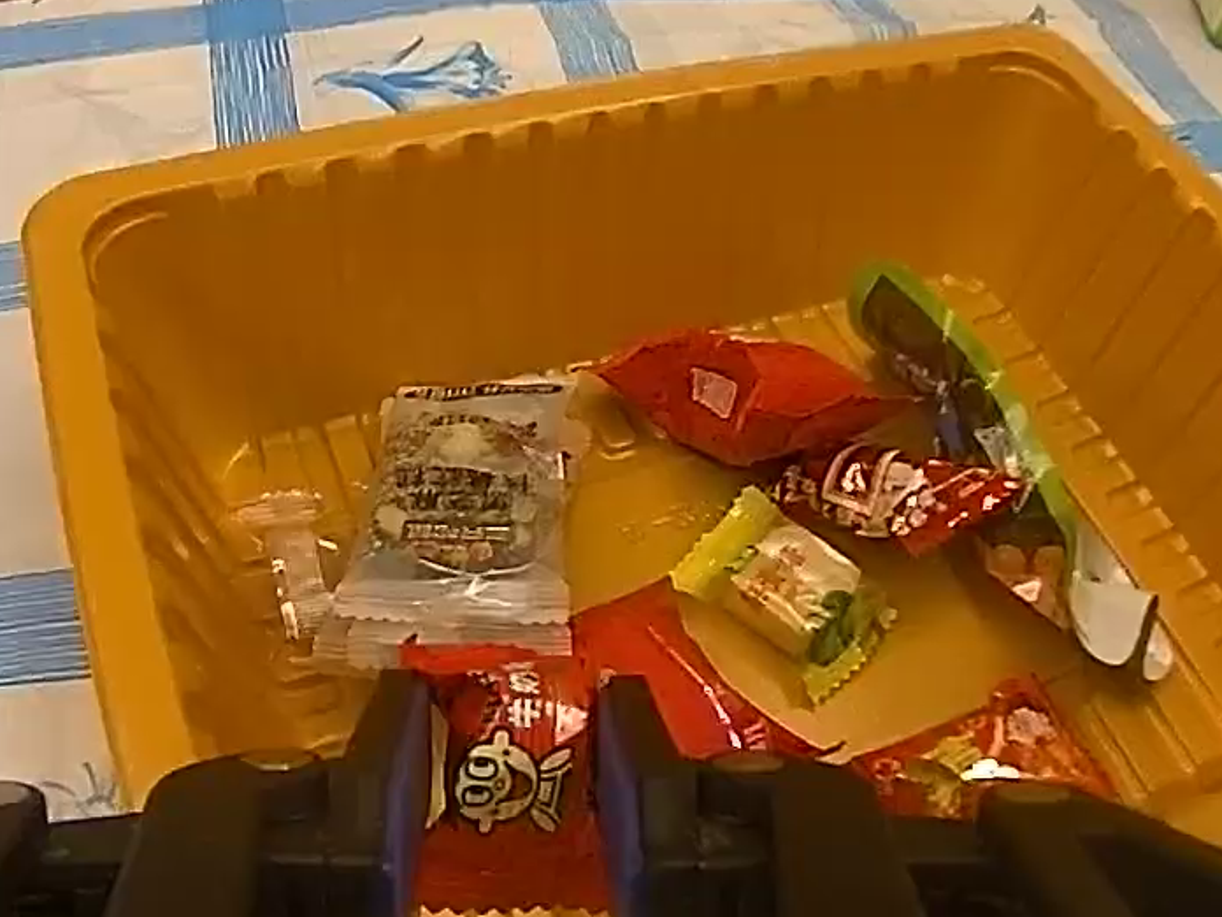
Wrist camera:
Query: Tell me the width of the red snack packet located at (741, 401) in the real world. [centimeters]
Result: Roughly 2.9 centimeters.
